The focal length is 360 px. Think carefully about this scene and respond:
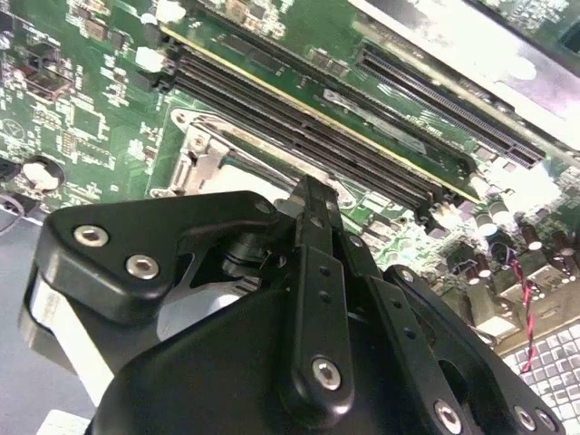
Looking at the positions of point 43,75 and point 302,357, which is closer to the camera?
point 302,357

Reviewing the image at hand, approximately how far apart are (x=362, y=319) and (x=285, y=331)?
28mm

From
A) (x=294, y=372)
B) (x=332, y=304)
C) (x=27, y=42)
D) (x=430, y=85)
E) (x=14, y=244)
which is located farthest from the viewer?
(x=14, y=244)

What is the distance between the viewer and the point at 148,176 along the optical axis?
20.5 centimetres

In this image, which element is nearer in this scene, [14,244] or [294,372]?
[294,372]

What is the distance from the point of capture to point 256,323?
0.256ft

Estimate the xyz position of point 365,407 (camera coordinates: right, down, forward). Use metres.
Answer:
(0.015, 0.038, 0.070)

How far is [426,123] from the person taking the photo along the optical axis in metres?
0.159

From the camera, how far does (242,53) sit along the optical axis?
0.129 metres

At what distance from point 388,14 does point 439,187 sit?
119 mm

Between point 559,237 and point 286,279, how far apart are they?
0.163 m

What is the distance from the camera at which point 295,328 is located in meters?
0.072

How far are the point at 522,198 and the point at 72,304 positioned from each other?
0.191 meters

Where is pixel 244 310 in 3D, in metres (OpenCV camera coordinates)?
(-0.010, 0.021, 0.080)

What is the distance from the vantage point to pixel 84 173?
0.693ft

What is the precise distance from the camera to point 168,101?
0.565ft

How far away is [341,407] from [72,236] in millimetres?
60

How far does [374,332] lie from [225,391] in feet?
0.140

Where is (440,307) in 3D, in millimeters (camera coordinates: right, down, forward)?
(47, 29, 110)

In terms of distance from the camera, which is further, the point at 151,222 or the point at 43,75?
the point at 43,75

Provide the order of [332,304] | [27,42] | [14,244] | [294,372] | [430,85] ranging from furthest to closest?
[14,244], [27,42], [430,85], [332,304], [294,372]

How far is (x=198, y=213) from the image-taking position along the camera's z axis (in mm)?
97

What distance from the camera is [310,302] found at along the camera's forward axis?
0.080m
